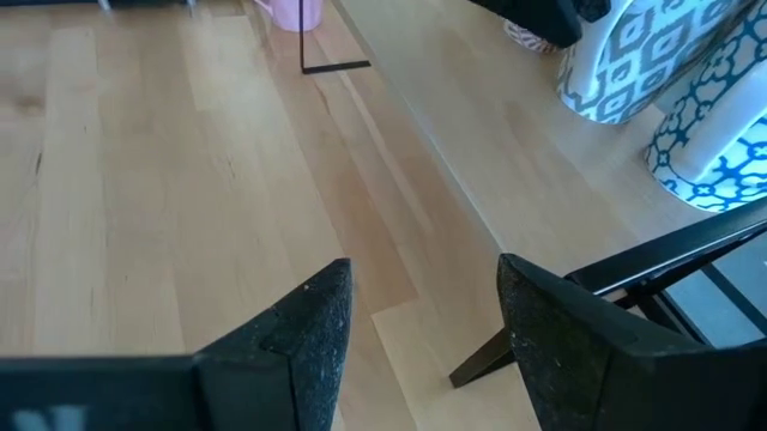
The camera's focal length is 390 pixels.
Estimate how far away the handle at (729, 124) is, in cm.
19.0
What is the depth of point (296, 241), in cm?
35.3
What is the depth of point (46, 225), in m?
0.327
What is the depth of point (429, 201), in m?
0.402
